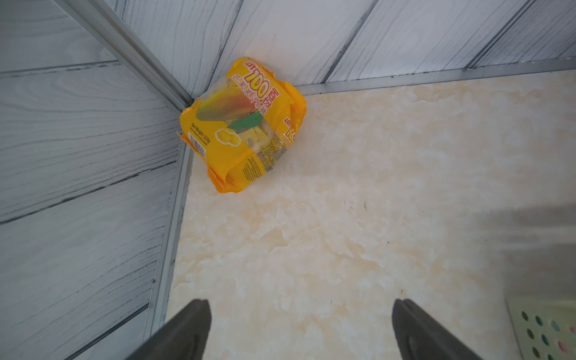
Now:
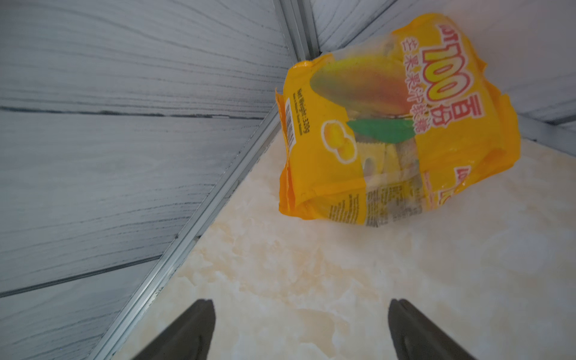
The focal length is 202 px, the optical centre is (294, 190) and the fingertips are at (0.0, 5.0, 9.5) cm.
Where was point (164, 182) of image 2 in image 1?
[126, 237]
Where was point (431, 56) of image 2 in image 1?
[249, 78]
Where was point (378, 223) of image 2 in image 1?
[271, 166]
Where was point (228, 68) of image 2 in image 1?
[134, 136]
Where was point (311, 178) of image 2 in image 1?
[224, 161]
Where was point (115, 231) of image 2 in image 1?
[104, 291]
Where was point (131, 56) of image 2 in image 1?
[68, 155]
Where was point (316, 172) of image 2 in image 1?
[225, 157]
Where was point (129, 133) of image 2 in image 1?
[86, 209]
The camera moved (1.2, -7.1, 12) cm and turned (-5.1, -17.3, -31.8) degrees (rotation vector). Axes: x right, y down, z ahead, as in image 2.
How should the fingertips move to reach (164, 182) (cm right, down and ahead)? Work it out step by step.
Same point in image 1: (126, 237)
Lens distortion: small
With the camera's turn undone = (126, 237) rotated by (5.1, 17.3, 31.8) degrees = (213, 149)
Shift in x = 213 − 164 = 49 px
Pixels from centre = 213 − 294 = -81 px
Depth = (focal length × move right − pixels from centre × move ahead) ÷ shift = (202 × 1.2 − (-81) × 12) ÷ 49 = (242.4 − (-972)) ÷ 49 = 1214.4 ÷ 49 = 24.8 cm
Right of the camera ≈ -16.2 cm
Down from the camera ≈ -0.9 cm
Offset = (right, down, depth) − fingertips = (-16.2, -0.9, 24.8) − (0.0, 5.0, 9.5) = (-16.2, -5.9, 15.3) cm
Between the fingers? no
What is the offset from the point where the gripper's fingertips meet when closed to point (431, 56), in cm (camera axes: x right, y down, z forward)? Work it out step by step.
Same point in image 1: (249, 78)
Lens distortion: small, but non-square pixels can throw off triangulation
Depth by eye ≈ 14.7 cm
Right of the camera ≈ 9.9 cm
Down from the camera ≈ -9.2 cm
Offset = (right, down, depth) − fingertips = (9.9, -9.2, 14.7) − (0.0, 5.0, 9.5) = (9.9, -14.2, 5.2) cm
Between the fingers? no
